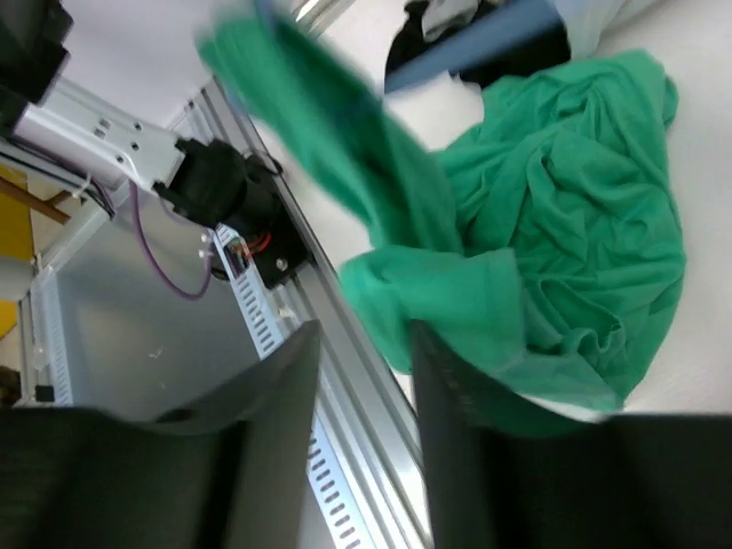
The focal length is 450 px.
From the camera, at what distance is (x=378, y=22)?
0.571 m

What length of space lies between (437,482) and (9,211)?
3.030 metres

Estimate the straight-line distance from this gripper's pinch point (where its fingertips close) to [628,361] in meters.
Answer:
0.256

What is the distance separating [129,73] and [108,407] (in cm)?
48.4

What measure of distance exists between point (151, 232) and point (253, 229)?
0.253m

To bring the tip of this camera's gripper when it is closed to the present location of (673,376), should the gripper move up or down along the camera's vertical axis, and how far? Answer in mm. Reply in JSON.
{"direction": "down", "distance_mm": 53}

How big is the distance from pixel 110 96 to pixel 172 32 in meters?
0.136

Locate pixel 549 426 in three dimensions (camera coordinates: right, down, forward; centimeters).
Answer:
(2.7, 2.2, 6.6)

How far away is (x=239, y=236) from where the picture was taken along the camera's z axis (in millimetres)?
585

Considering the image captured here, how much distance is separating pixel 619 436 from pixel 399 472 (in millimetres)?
400

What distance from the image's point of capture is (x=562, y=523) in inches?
1.63

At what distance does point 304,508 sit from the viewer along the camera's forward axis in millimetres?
433

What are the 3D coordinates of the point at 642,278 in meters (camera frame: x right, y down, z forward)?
(0.199, -0.001, 0.321)

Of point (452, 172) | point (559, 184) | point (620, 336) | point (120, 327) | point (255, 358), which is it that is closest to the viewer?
point (620, 336)

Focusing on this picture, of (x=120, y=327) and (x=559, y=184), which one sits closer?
(x=559, y=184)

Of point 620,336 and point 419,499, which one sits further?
point 419,499

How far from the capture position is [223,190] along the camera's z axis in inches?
17.84

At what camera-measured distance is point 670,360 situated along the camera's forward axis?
32.8cm

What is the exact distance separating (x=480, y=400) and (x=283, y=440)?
0.127 feet

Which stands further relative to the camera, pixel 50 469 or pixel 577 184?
pixel 577 184

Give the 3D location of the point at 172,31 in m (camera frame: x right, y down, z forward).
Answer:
(-0.279, -0.356, 0.632)

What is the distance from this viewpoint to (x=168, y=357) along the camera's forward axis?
58.7 cm

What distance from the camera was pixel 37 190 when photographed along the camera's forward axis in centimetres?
238.9

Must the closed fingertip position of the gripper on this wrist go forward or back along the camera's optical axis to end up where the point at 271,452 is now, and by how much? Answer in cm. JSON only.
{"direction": "back", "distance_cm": 7.2}

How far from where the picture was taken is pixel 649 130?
316 millimetres

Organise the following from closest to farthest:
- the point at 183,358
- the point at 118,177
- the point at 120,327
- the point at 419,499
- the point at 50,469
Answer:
the point at 50,469 → the point at 419,499 → the point at 183,358 → the point at 120,327 → the point at 118,177

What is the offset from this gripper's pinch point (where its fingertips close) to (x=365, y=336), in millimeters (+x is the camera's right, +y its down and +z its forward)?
(0, 40, 306)
